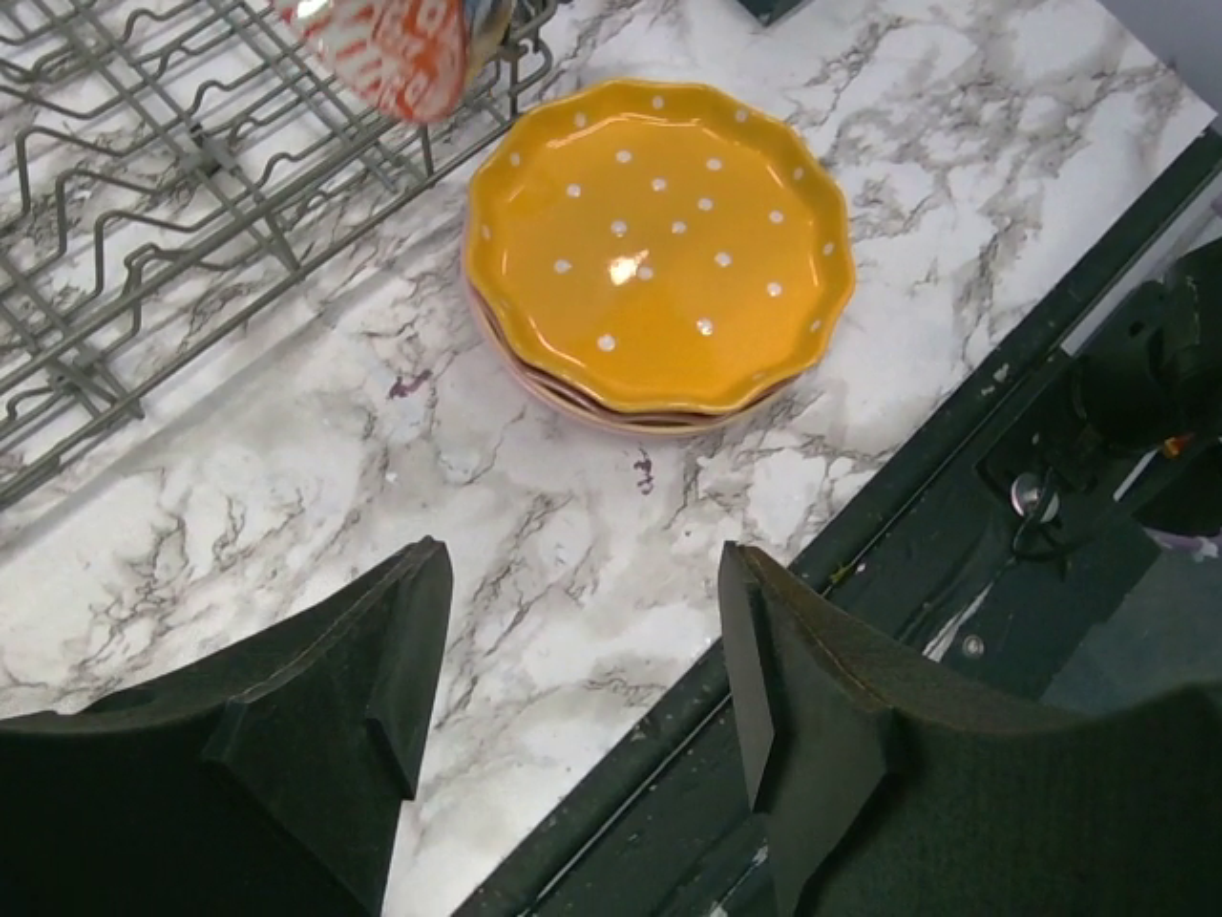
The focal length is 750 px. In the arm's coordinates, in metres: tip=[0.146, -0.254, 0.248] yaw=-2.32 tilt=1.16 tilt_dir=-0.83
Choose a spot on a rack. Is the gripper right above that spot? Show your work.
Rack: pixel (188, 167)
Going straight down, the gripper lands at: (518, 636)
Gap right in the image: about -0.185 m
Gap up in the image: about 0.242 m
Image right, in the arm's axes = (cos(yaw), sin(yaw)) = (cos(-2.32), sin(-2.32)) = (-0.681, -0.732)
Image up, in the arm's axes = (-sin(yaw), cos(yaw)) = (0.732, -0.681)
Move = gap right * image right + gap up * image up = -0.185 * (-0.681, -0.732) + 0.242 * (0.732, -0.681) = (0.303, -0.029) m
New position = tip + move = (0.146, -0.254) + (0.303, -0.029) = (0.449, -0.283) m
Length of the move = sqrt(0.303^2 + (-0.029)^2) = 0.304 m
Lined up (within 0.02 m)? 0.304 >= 0.02, so no
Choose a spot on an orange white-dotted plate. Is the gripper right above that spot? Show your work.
Orange white-dotted plate: pixel (659, 258)
Going straight down, the gripper lands at: (518, 636)
Gap right in the image: about 0.062 m
Gap up in the image: about 0.186 m
Image right, in the arm's axes = (cos(yaw), sin(yaw)) = (cos(-2.32), sin(-2.32)) = (-0.681, -0.732)
Image up, in the arm's axes = (-sin(yaw), cos(yaw)) = (0.732, -0.681)
Move = gap right * image right + gap up * image up = 0.062 * (-0.681, -0.732) + 0.186 * (0.732, -0.681) = (0.094, -0.172) m
New position = tip + move = (0.146, -0.254) + (0.094, -0.172) = (0.240, -0.426) m
Length of the move = sqrt(0.094^2 + (-0.172)^2) = 0.196 m
Lined up (within 0.02 m)? 0.196 >= 0.02, so no
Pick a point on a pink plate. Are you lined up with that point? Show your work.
Pink plate: pixel (396, 52)
Going straight down, the gripper lands at: (518, 636)
Gap right in the image: about -0.052 m
Gap up in the image: about 0.156 m
Image right, in the arm's axes = (cos(yaw), sin(yaw)) = (cos(-2.32), sin(-2.32)) = (-0.681, -0.732)
Image up, in the arm's axes = (-sin(yaw), cos(yaw)) = (0.732, -0.681)
Move = gap right * image right + gap up * image up = -0.052 * (-0.681, -0.732) + 0.156 * (0.732, -0.681) = (0.150, -0.068) m
New position = tip + move = (0.146, -0.254) + (0.150, -0.068) = (0.296, -0.322) m
Length of the move = sqrt(0.150^2 + (-0.068)^2) = 0.165 m
Lined up (within 0.02 m)? 0.165 >= 0.02, so no
